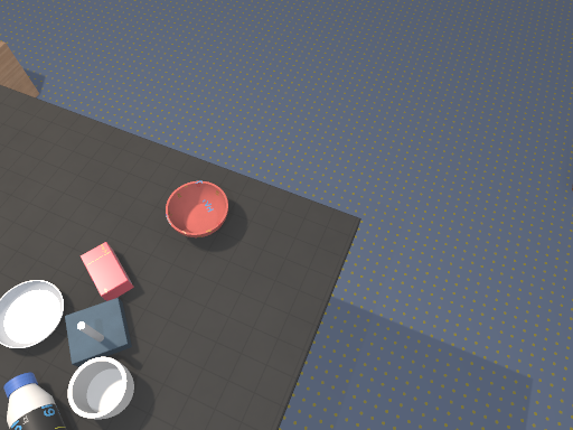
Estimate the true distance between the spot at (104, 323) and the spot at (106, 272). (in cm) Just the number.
6
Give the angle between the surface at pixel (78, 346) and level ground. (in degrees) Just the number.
0
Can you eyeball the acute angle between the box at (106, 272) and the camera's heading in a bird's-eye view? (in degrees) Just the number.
36
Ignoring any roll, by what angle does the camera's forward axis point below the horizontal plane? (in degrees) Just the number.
61
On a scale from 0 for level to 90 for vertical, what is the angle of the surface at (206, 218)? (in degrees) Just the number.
0
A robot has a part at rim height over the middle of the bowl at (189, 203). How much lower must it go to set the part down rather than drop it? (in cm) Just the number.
3
